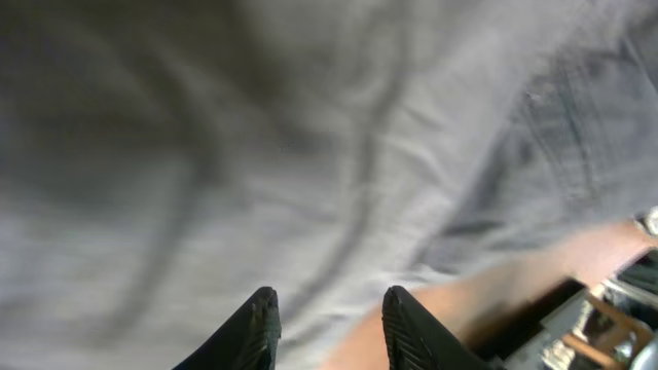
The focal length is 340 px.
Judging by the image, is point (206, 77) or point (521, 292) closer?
point (206, 77)

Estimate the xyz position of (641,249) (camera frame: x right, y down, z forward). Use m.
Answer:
(0.514, 0.106, 0.550)

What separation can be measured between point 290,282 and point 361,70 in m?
0.127

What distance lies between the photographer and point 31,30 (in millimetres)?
109

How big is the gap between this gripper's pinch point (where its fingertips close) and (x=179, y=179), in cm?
9.2

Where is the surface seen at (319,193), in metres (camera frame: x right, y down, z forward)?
(-0.007, 0.005, 0.188)

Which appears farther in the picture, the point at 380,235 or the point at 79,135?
the point at 380,235

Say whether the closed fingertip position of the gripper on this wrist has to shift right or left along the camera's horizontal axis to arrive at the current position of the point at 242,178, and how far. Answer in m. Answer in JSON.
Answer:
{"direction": "left", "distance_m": 0.042}

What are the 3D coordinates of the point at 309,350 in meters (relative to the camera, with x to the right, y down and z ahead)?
(-0.015, 0.112, 0.225)

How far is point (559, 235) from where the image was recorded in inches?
14.64

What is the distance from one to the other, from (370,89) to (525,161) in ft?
0.599

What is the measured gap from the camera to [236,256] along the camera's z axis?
174mm

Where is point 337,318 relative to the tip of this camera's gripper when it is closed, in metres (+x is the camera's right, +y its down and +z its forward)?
(0.005, 0.057, 0.134)

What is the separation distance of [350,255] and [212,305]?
0.087m

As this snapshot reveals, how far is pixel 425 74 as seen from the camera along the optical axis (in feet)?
0.661

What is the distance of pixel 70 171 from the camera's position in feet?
0.414

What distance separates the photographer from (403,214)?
23.1 cm

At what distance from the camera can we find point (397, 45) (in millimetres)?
185

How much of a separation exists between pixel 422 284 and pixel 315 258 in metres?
0.110

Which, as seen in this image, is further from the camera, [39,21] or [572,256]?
[572,256]

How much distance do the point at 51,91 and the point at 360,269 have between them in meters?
0.184

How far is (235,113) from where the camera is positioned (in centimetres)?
15.1

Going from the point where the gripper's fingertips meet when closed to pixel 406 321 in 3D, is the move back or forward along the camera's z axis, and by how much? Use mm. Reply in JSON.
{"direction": "back", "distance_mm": 24}

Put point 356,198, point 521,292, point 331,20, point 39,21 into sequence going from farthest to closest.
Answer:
point 521,292 > point 356,198 > point 331,20 > point 39,21

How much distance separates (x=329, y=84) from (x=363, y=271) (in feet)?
0.413

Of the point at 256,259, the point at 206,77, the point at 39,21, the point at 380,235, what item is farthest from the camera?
the point at 380,235

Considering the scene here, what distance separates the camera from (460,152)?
24.1cm
